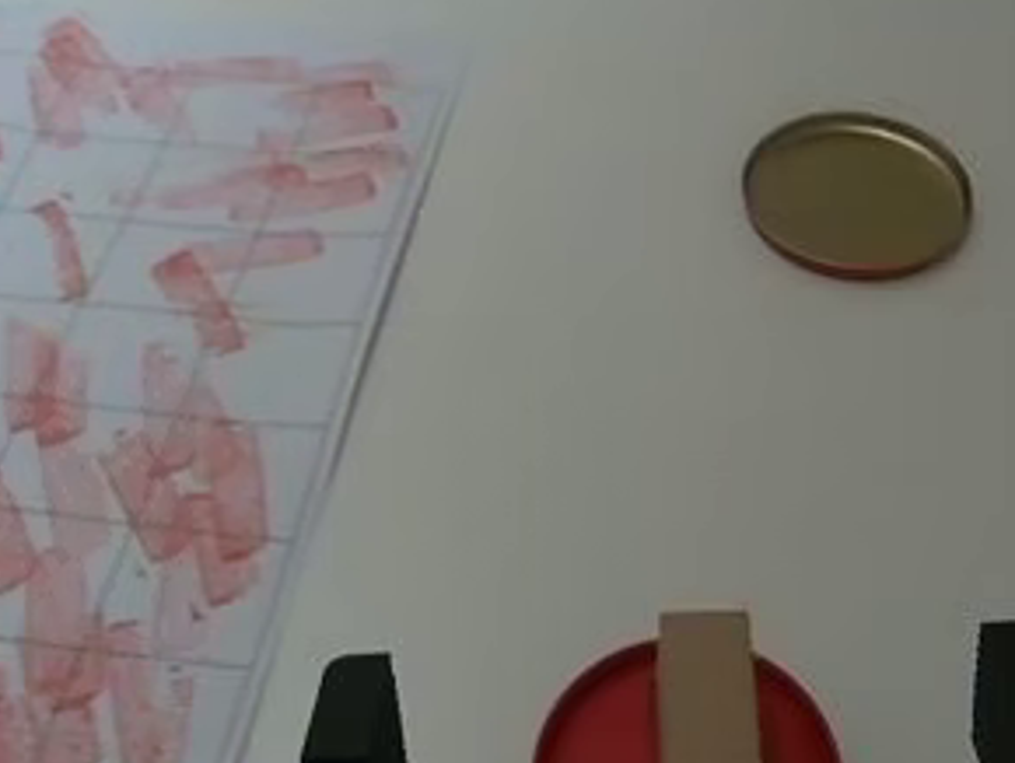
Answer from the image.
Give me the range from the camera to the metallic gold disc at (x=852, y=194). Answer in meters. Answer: 0.387 meters, roughly.
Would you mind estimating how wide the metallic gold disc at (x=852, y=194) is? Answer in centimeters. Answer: I'd estimate 6.3 centimeters.
